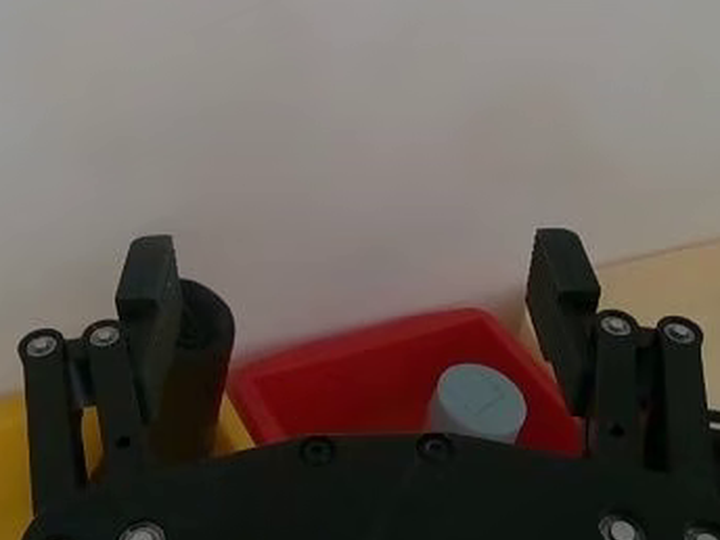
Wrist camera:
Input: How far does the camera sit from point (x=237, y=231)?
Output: About 420mm from the camera.
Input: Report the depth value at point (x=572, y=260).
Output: Somewhere near 173mm.
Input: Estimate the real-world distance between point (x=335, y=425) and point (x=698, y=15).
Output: It's about 335mm.
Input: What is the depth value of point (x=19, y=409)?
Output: 421mm.
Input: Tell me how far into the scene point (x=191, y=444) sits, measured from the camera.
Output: It's roughly 361mm from the lens.
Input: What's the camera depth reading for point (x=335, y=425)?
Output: Somewhere near 527mm.
